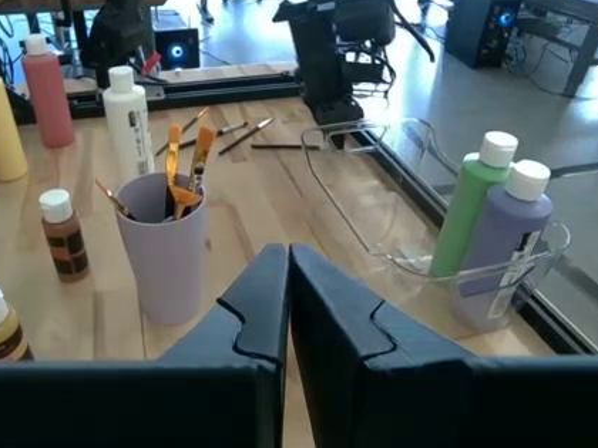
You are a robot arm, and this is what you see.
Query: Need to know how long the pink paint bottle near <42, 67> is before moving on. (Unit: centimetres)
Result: Roughly 16.3 centimeters at its longest.
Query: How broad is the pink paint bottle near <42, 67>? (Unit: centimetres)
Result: My estimate is 4.7 centimeters.
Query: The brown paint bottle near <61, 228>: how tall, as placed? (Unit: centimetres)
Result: I'd say 9.9 centimeters.
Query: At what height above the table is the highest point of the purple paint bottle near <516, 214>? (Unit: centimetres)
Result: It reaches 17.0 centimeters.
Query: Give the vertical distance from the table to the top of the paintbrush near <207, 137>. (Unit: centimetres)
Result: Its top is 16.9 centimeters up.
